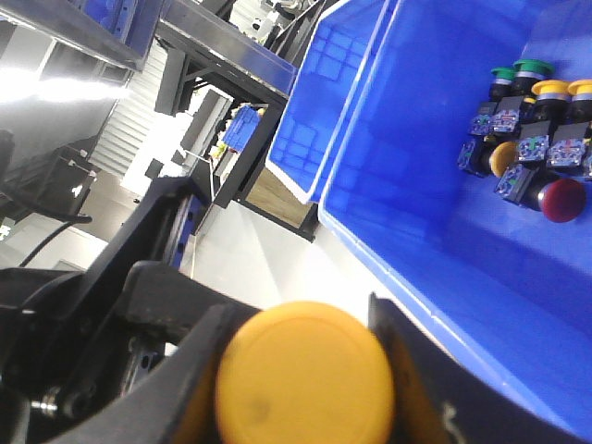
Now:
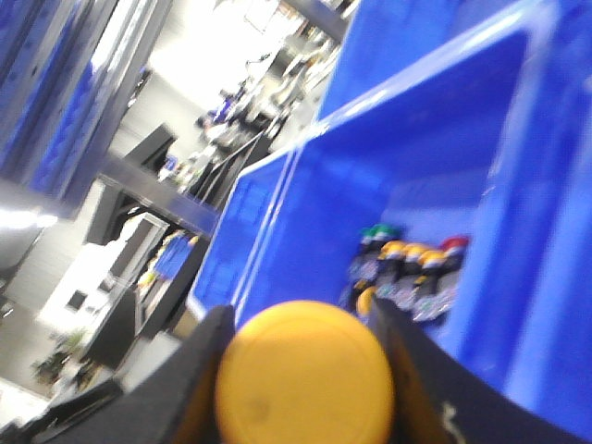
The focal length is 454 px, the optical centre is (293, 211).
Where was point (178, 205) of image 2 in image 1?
[252, 57]
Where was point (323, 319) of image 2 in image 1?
moved
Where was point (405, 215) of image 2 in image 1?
[563, 48]
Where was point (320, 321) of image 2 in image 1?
moved
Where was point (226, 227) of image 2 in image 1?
[303, 85]
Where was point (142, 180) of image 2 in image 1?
[212, 25]
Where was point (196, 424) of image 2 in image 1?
on the gripper
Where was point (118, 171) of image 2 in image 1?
[183, 15]
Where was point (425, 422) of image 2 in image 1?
on the gripper
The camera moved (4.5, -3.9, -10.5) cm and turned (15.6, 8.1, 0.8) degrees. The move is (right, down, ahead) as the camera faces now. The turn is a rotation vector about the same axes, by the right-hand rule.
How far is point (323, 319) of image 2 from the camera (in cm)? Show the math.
Match in image 1: it moved, so can't triangulate
Estimated depth: about 10.2 cm
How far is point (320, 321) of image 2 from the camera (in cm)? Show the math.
Match in image 1: it moved, so can't triangulate
Estimated depth: about 10.2 cm
